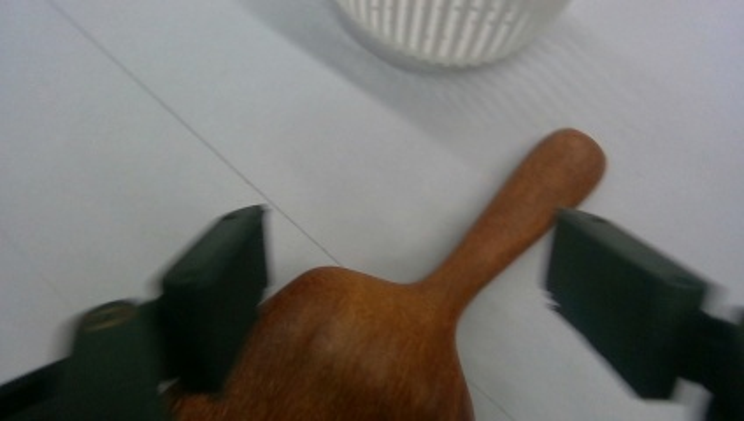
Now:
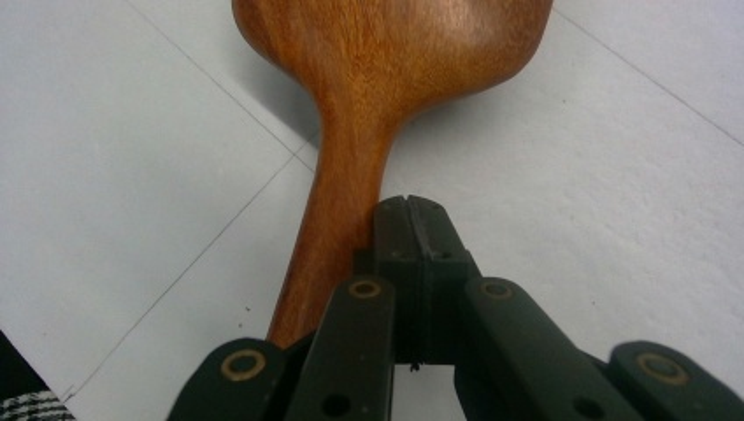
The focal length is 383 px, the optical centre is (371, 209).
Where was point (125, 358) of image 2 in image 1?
out of view
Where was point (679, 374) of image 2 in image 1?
on the gripper
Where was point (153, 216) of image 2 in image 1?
out of view
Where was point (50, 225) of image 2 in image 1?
out of view
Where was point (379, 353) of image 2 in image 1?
on the gripper
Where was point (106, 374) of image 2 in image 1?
out of view
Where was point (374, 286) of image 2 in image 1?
on the gripper
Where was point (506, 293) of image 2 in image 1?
on the gripper
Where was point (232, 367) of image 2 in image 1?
on the gripper
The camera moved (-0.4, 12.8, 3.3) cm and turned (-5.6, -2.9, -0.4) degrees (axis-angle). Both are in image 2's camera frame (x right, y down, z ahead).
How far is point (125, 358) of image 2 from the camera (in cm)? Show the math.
In image 1: out of view, so can't triangulate
Depth ≈ 12.3 cm
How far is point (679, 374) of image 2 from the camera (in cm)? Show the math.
In image 1: it moves with the camera, so can't triangulate
Depth ≈ 5.2 cm
